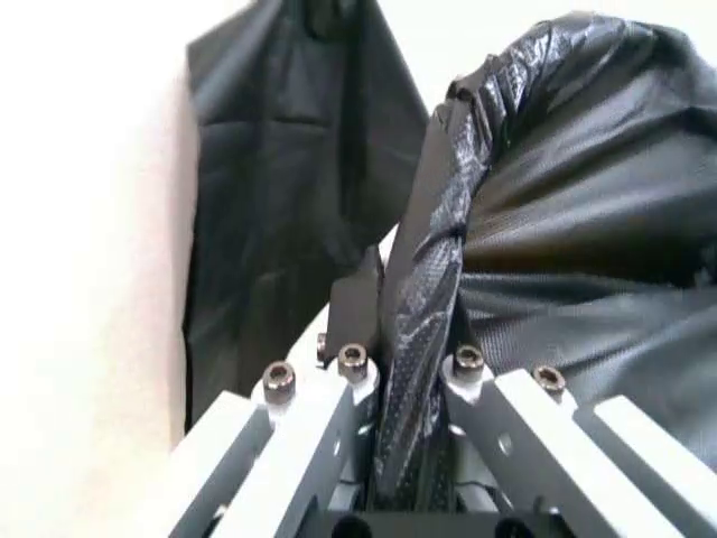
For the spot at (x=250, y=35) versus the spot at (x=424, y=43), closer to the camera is the spot at (x=250, y=35).
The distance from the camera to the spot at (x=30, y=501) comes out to 12.0 inches.
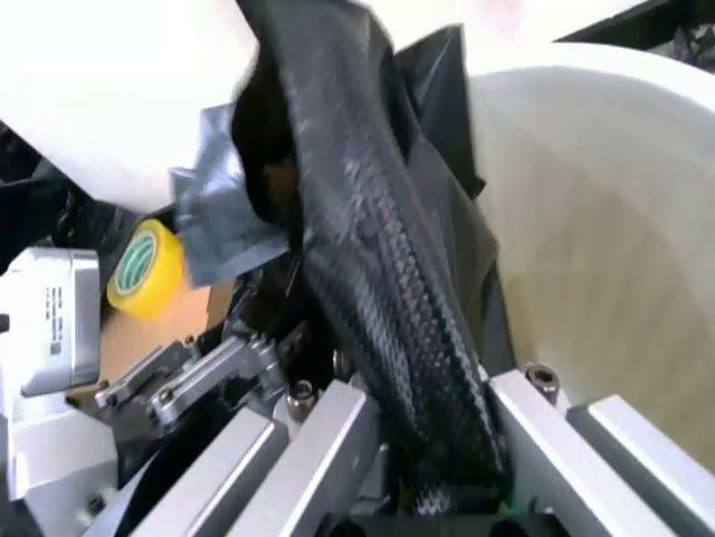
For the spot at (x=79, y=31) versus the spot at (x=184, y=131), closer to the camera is the spot at (x=79, y=31).
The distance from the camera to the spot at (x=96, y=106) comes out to 21.5 inches.
